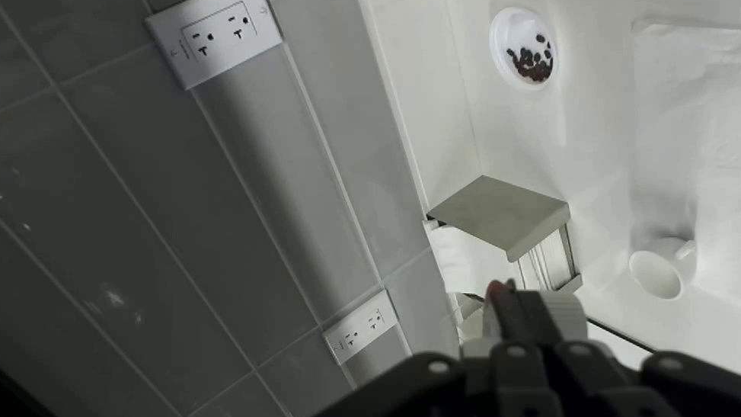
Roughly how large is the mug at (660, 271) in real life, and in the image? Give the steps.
Real span: about 6.6 cm
Edge pixels: (655, 297), (667, 237)
Span in pixels = sqrt((667 - 655)^2 + (297 - 237)^2) = 61 px
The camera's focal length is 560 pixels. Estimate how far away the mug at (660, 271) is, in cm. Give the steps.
Distance from the camera = focal length * real span / span in pixels = 560 * 6.6 / 61 = 60.6 cm
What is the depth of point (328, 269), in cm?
74.3
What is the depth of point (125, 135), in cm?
55.0
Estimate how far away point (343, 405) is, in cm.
10.7
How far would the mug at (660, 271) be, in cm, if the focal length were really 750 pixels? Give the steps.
Distance from the camera = focal length * real span / span in pixels = 750 * 6.6 / 61 = 81.1 cm
